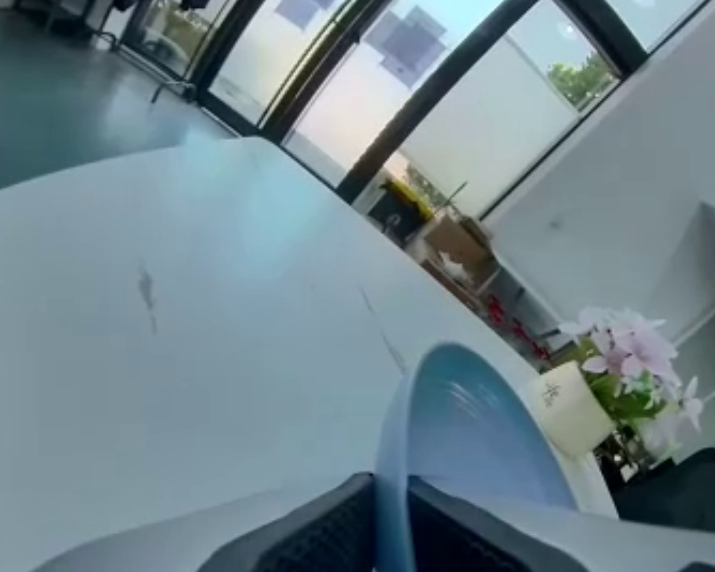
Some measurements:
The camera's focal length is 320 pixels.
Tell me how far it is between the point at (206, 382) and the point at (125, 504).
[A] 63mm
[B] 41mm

A

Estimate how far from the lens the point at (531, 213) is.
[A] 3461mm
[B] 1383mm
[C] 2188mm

C

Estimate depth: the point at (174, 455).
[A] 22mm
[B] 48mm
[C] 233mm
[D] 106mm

D

